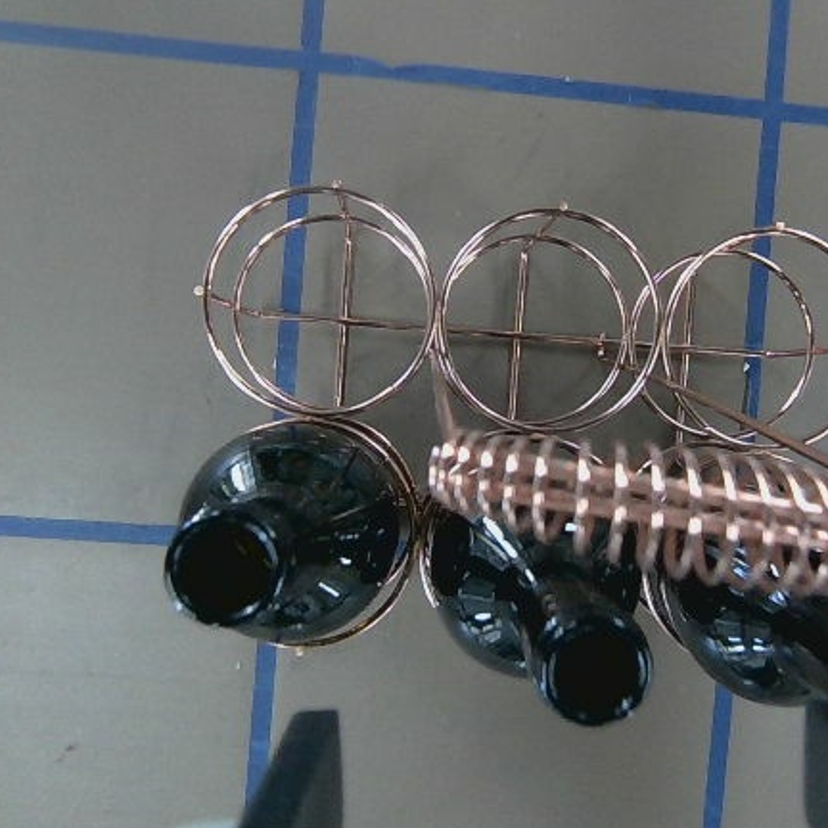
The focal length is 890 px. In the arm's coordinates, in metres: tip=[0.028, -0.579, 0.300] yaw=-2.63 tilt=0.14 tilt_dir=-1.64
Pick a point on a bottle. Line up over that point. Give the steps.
Bottle: pixel (250, 541)
Where the gripper would land: (540, 668)
Offset right in the image ≈ -0.063 m
Offset up in the image ≈ 0.032 m
Image right, in the arm's axes = (cos(yaw), sin(yaw)) = (cos(-2.63), sin(-2.63)) = (-0.872, -0.490)
Image up, in the arm's axes = (-sin(yaw), cos(yaw)) = (0.490, -0.872)
Move = offset right × image right + offset up × image up = -0.063 × (-0.872, -0.490) + 0.032 × (0.490, -0.872) = (0.071, 0.003) m
New position = tip + move = (0.028, -0.579) + (0.071, 0.003) = (0.099, -0.576) m
Distance to move = √(0.071² + 0.003²) = 0.071 m
Lined up to begin with (within 0.02 m)? 0.071 ≥ 0.02, so no
